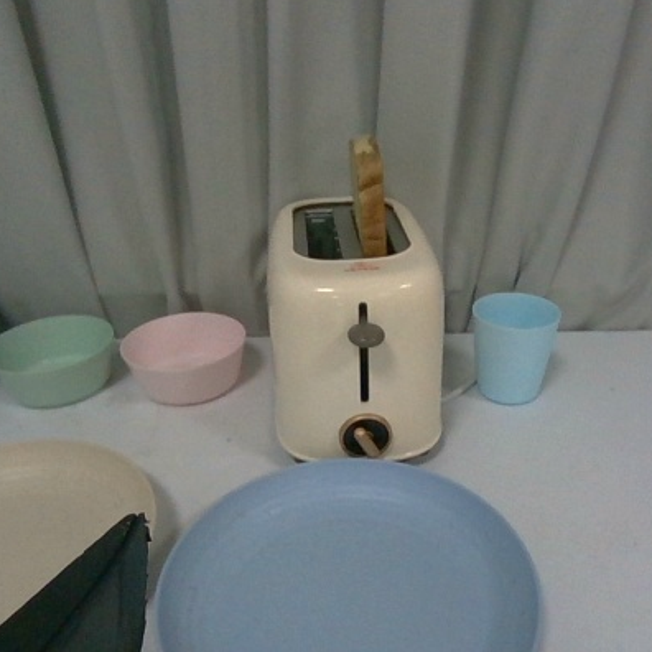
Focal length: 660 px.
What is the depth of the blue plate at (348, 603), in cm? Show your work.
Physical span: about 22.7 cm
Edge pixels: (157, 610), (540, 610)
Span in the image = 540 - 157 = 383 px
Distance = focal length * physical span / span in the image = 660 * 22.7 / 383 = 39.1 cm
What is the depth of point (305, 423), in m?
0.501
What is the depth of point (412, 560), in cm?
43.9
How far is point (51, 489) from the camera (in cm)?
50.9
